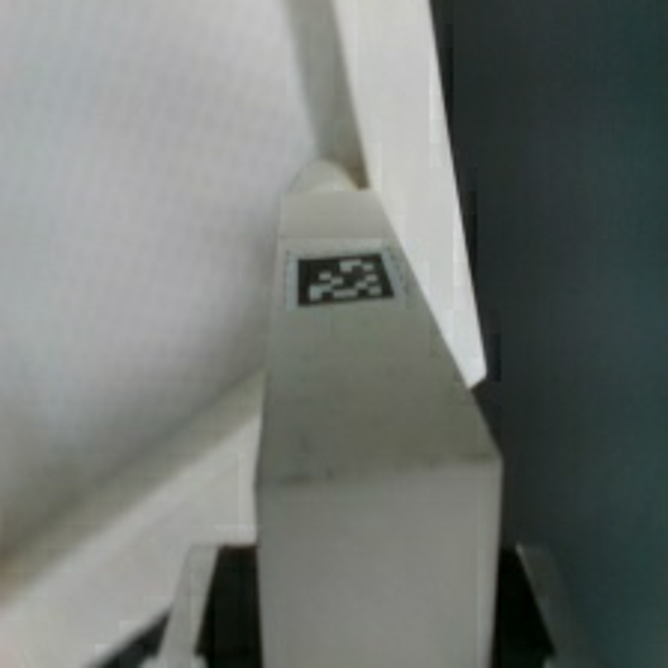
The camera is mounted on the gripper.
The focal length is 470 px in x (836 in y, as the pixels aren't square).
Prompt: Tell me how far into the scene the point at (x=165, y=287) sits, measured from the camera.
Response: 18.6cm

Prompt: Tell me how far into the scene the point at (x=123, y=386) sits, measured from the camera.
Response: 19.2cm

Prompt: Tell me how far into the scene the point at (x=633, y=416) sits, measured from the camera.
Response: 22.2cm

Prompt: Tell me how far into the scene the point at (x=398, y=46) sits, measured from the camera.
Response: 15.1cm

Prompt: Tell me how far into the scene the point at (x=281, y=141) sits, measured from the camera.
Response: 17.9cm

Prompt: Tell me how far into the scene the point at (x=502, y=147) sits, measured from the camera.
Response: 18.9cm

